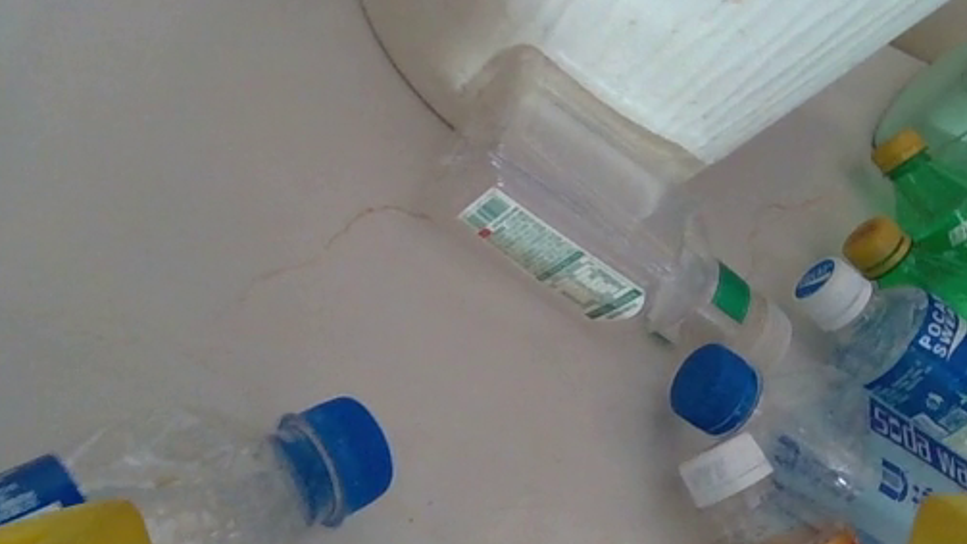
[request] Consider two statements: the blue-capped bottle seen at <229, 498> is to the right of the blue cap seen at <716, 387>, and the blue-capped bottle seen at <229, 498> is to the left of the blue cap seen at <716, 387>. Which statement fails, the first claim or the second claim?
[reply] the first claim
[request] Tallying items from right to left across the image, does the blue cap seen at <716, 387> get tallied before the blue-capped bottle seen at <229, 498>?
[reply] yes
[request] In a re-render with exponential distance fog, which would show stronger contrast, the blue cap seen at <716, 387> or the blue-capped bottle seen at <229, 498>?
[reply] the blue-capped bottle
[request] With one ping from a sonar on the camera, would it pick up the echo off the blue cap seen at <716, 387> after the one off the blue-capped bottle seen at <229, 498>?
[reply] yes
